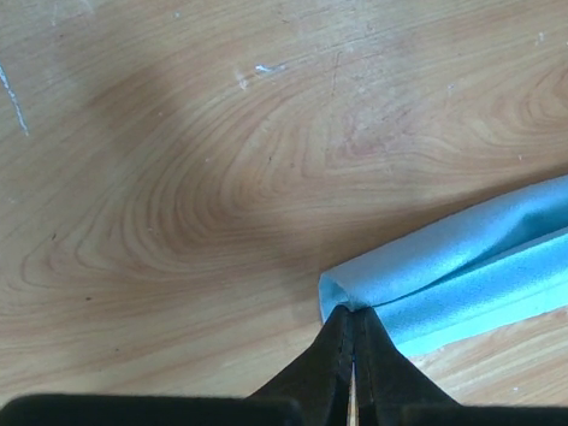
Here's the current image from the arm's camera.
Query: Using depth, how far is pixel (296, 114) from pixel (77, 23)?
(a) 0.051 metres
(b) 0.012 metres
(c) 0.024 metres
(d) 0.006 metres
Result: (a) 0.051 metres
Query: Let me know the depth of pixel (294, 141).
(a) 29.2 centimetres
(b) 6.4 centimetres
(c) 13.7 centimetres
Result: (c) 13.7 centimetres
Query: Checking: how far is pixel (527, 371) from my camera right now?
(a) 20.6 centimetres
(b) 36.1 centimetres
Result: (a) 20.6 centimetres
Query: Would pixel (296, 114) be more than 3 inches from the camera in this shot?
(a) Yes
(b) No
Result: (a) Yes
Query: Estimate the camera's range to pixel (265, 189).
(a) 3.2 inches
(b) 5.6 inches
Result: (b) 5.6 inches
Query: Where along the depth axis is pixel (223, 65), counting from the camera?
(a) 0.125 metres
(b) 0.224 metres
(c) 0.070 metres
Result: (a) 0.125 metres
